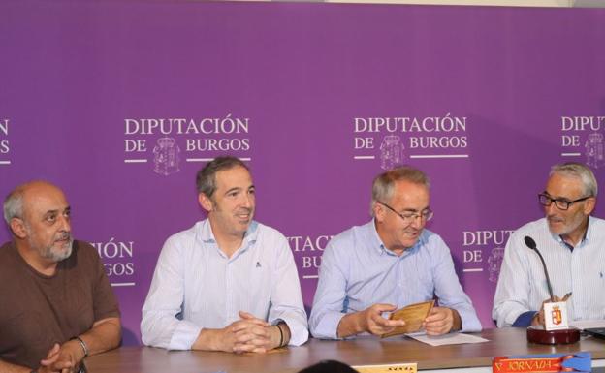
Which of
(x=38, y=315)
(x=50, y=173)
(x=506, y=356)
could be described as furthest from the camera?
(x=50, y=173)

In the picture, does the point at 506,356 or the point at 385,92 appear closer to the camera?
the point at 506,356

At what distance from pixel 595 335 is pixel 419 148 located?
1837mm

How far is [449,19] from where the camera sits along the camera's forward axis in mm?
4867

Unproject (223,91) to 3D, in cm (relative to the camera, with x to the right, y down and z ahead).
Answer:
(-43, -52, 462)

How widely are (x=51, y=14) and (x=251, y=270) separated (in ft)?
5.94

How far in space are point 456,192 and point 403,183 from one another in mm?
1152

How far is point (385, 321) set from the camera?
3.17 meters

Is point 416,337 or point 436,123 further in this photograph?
point 436,123

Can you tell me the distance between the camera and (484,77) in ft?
16.0

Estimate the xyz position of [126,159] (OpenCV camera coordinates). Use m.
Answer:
(-0.94, -0.14, 4.53)

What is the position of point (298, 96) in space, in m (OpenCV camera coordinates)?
(-0.02, -0.50, 4.70)

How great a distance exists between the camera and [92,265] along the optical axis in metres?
3.78

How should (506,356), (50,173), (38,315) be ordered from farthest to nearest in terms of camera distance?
(50,173) → (38,315) → (506,356)

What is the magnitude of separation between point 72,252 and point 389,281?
1443 millimetres

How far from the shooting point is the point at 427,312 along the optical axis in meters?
3.08

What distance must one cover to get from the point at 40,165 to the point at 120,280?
74 centimetres

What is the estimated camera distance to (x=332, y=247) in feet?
12.7

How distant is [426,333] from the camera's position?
340 cm

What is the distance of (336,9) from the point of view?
15.6 feet

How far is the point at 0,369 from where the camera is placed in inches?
130

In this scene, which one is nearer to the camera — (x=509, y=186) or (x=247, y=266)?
(x=247, y=266)

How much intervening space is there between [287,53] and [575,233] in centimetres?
180
